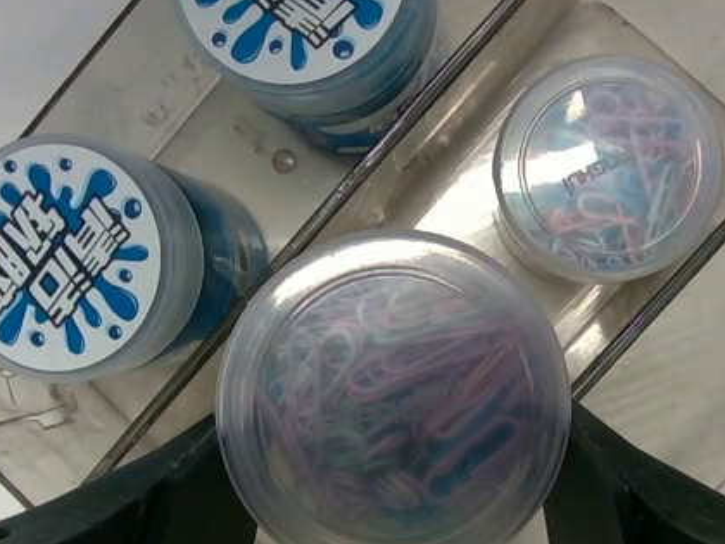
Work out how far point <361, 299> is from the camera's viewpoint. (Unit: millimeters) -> 113 millimeters
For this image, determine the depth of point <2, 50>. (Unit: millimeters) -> 266 millimeters
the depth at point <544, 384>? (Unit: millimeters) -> 111 millimeters
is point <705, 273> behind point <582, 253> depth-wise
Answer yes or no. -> yes
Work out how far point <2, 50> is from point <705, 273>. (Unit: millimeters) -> 263 millimeters
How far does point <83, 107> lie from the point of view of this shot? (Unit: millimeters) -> 205 millimeters
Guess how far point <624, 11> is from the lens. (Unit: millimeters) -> 226 millimeters
